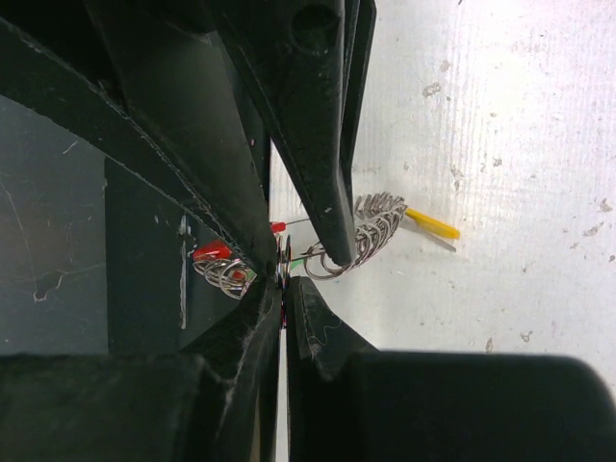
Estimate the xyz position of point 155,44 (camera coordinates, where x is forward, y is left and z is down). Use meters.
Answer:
(0.083, 0.031, -0.038)

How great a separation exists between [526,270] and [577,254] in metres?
0.031

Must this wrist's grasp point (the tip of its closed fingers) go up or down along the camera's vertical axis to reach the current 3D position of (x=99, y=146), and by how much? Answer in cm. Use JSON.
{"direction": "up", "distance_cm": 3.6}

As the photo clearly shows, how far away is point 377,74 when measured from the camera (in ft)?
0.918

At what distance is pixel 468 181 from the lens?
0.276 m

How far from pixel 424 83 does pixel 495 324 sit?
166 mm

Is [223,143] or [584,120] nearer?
[223,143]

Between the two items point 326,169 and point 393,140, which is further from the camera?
point 393,140

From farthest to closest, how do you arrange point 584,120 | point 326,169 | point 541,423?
point 584,120
point 326,169
point 541,423

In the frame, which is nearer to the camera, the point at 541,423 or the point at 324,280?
the point at 541,423

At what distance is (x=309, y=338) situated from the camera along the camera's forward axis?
0.086m

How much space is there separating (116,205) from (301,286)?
10.06 inches

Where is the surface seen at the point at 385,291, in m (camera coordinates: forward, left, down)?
(0.294, -0.054, 0.042)

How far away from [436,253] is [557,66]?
13.6 centimetres

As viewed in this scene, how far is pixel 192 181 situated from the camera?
0.312 ft

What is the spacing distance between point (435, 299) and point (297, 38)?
251 millimetres

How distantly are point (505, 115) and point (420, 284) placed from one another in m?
0.122

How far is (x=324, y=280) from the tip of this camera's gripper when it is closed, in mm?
156

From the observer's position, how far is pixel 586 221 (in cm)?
26.6

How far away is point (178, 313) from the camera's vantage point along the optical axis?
12.87 inches

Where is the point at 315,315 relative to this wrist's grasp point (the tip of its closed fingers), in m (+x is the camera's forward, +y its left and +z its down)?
(-0.049, -0.011, 0.002)

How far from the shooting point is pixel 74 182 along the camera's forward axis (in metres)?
0.333

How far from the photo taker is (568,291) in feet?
0.892

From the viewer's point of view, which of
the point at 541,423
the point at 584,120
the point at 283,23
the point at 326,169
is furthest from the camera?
the point at 584,120

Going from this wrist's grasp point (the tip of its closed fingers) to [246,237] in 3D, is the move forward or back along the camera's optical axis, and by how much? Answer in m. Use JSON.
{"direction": "back", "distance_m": 0.033}

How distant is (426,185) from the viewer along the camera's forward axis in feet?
0.923

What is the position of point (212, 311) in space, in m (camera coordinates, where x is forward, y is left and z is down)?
(0.321, 0.074, 0.062)
